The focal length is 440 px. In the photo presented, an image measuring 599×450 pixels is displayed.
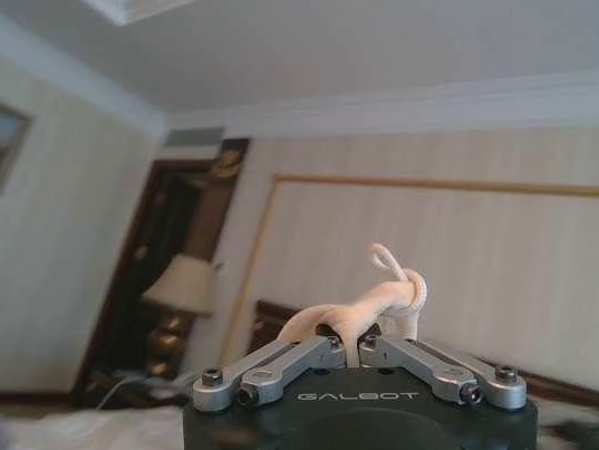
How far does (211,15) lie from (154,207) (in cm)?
195.8

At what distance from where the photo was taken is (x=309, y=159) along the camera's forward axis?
2776 millimetres

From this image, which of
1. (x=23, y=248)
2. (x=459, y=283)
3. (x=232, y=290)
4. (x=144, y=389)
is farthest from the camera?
(x=23, y=248)

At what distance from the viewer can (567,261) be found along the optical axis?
1.735 metres

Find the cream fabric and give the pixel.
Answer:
[385, 295]

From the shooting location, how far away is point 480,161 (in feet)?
6.879

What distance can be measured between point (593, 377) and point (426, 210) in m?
1.001

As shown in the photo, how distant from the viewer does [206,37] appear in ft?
8.099

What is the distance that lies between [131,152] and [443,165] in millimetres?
2659

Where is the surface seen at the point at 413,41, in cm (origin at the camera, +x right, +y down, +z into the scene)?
(52.9, -84.9, 201.7)

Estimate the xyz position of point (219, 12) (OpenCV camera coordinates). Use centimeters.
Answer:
(-39.9, -105.9, 221.6)

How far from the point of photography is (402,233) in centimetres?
222.2

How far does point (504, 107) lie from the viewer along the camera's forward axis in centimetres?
210.8

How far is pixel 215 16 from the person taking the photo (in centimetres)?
225.8

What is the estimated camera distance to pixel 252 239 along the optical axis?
111.96 inches

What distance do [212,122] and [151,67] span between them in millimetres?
619

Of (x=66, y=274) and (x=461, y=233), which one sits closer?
(x=461, y=233)

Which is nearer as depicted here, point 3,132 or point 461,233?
point 461,233
